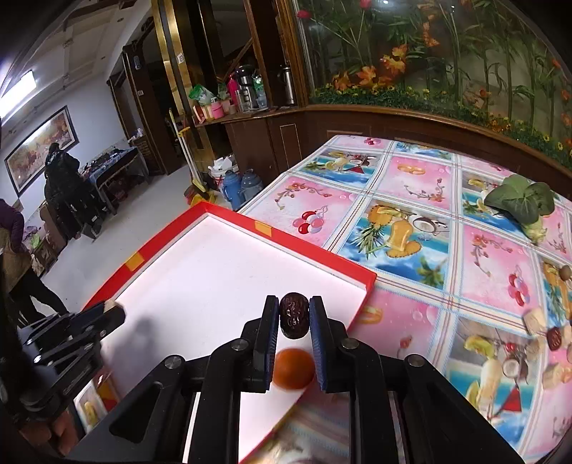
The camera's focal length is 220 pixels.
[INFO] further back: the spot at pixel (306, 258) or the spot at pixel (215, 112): The spot at pixel (215, 112)
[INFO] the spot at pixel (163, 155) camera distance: 2.8 m
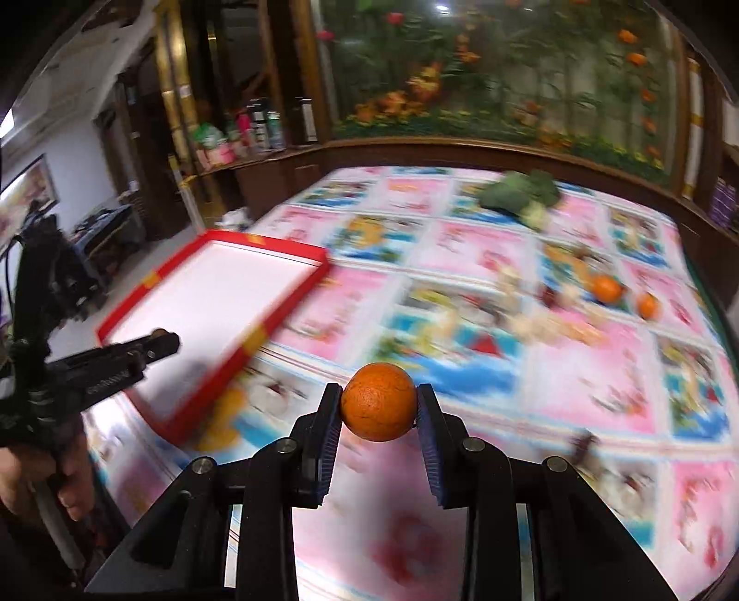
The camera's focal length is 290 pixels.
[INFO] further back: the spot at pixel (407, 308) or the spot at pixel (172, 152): The spot at pixel (172, 152)
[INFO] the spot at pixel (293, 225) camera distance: 0.4 m
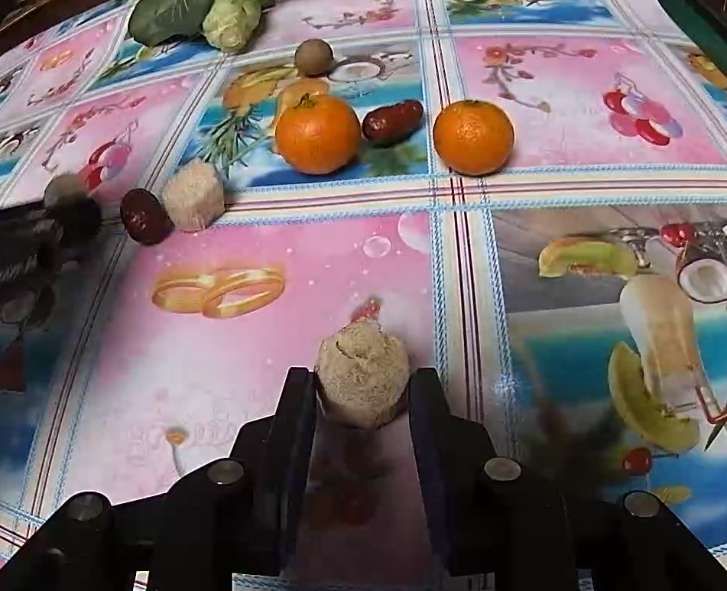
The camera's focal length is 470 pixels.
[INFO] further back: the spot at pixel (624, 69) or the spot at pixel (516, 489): The spot at pixel (624, 69)
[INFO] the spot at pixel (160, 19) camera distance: 0.3 m
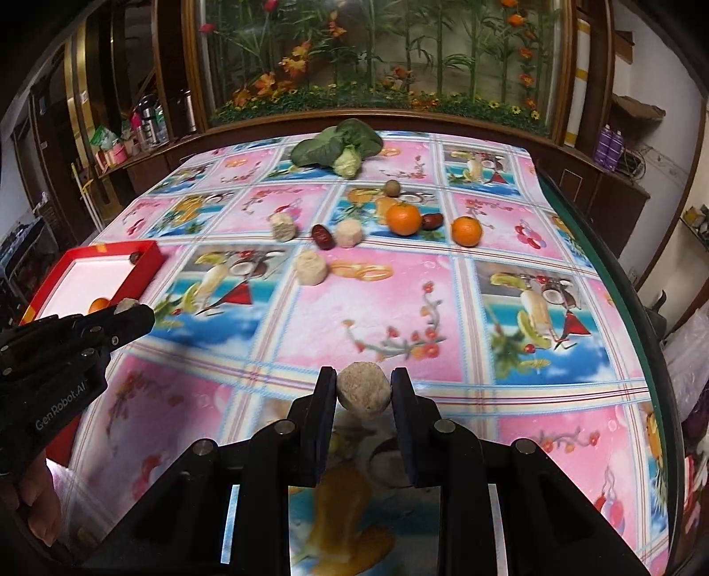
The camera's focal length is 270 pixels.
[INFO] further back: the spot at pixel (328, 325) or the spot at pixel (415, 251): The spot at pixel (415, 251)
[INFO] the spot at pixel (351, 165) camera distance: 0.3 m
